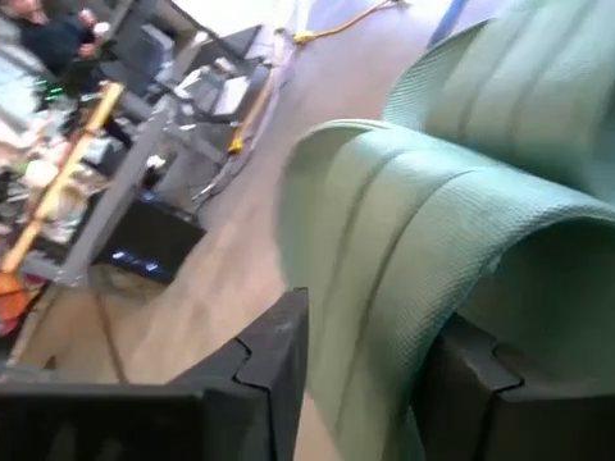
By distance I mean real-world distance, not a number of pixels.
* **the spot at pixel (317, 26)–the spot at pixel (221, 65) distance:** 0.80 metres
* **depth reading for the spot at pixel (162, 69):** 3.17 metres
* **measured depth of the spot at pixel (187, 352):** 2.20 metres
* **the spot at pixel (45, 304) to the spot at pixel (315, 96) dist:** 3.87 metres
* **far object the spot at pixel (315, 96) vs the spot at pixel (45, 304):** the spot at pixel (45, 304)
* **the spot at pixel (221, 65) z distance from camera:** 3.17 metres
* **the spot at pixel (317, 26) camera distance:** 2.86 metres
